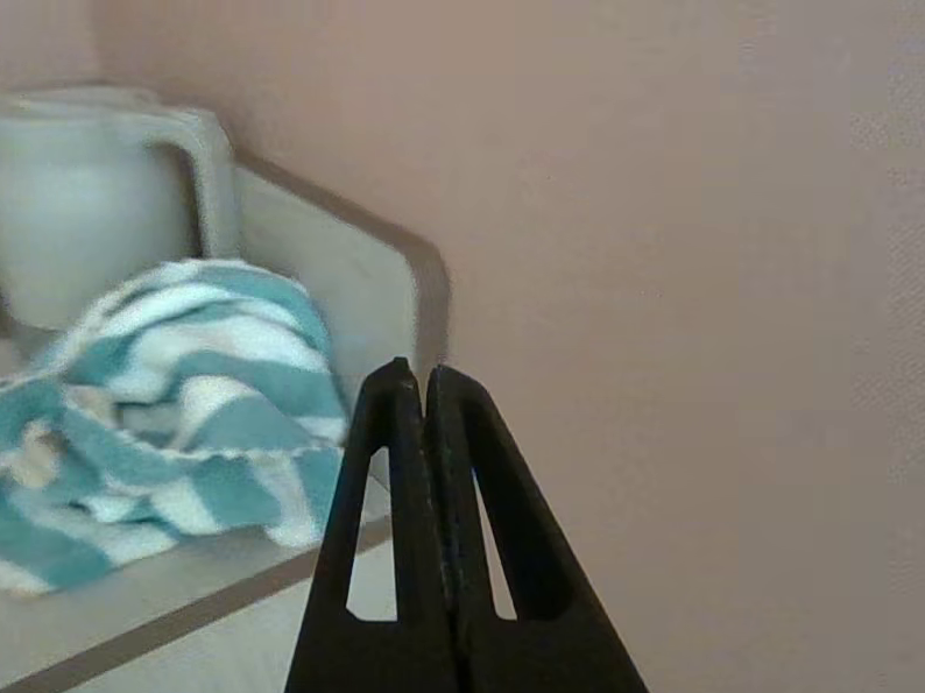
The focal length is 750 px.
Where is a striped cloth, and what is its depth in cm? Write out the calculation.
Location: (166, 426)
Edge pixels: (119, 287), (164, 549)
Size in the image = √((164 − 119)² + (549 − 287)²) = 266 px
True size ≈ 14.8 cm
Depth = focal length × true size / size in the image = 750 × 14.8 / 266 = 41.7 cm
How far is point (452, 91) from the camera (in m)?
0.331
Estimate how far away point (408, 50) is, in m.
0.346
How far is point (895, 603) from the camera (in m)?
0.244
